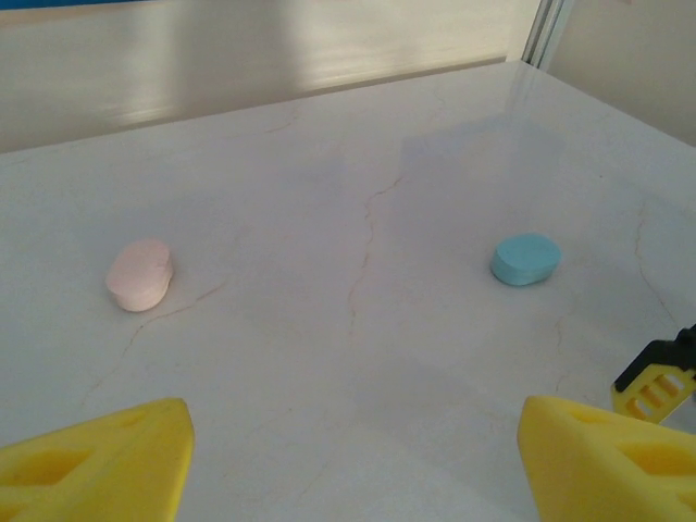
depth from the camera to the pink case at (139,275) Looks like 31.5 cm.
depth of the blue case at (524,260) Looks like 35.5 cm.
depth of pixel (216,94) Looks like 54.7 cm.
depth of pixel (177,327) Looks like 31.5 cm.
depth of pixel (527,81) Looks like 69.1 cm.
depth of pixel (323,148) Looks like 50.2 cm.
